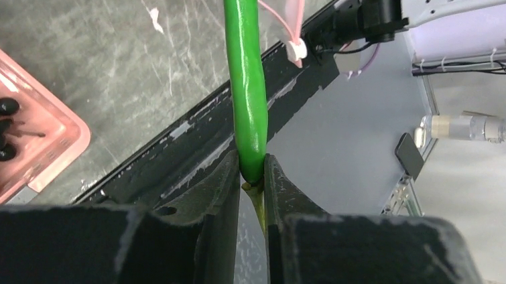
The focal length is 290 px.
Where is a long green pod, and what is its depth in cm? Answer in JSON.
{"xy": [240, 62], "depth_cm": 13.0}
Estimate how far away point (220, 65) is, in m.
0.435
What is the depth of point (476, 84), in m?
0.921
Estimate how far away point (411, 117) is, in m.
0.827
